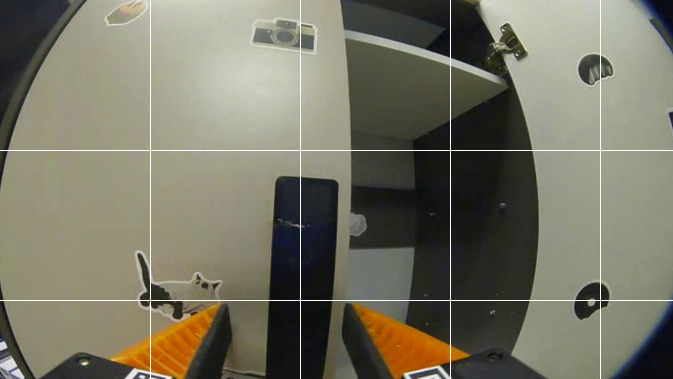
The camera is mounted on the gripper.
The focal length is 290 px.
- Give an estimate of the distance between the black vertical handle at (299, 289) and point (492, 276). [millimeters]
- 264 millimetres.
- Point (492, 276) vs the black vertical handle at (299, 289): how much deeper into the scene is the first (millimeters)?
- 159 millimetres.
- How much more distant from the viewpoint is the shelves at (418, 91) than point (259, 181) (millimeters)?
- 138 millimetres.
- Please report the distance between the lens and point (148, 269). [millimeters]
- 126 millimetres.
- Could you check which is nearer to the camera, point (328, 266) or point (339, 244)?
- Point (328, 266).
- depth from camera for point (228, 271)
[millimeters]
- 141 millimetres.
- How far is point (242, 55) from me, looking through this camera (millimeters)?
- 163 millimetres.
